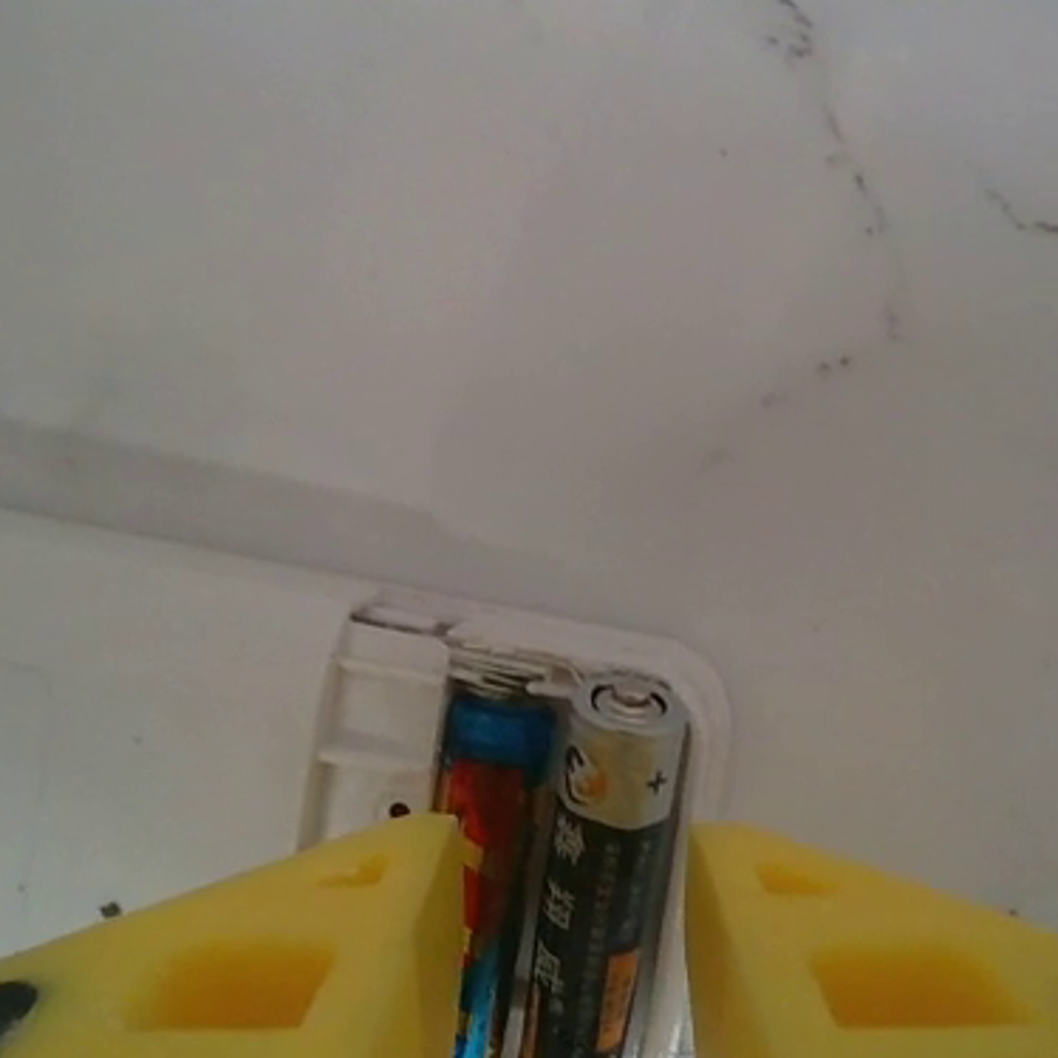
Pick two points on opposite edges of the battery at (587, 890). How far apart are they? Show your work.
True span ≈ 1.1 cm
Edge pixels: (542, 884), (663, 900)
Span in the image = sqrt((663 - 542)^2 + (900 - 884)^2) = 122 px
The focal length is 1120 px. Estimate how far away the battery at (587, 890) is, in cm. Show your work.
Distance from the camera = focal length * true span / span in the image = 1120 * 1.1 / 122 = 10.1 cm
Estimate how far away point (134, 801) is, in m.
0.10
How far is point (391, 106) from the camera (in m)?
0.12
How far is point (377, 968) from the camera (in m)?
0.07
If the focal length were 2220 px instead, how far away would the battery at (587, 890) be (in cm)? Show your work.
Distance from the camera = focal length * true span / span in the image = 2220 * 1.1 / 122 = 20.0 cm
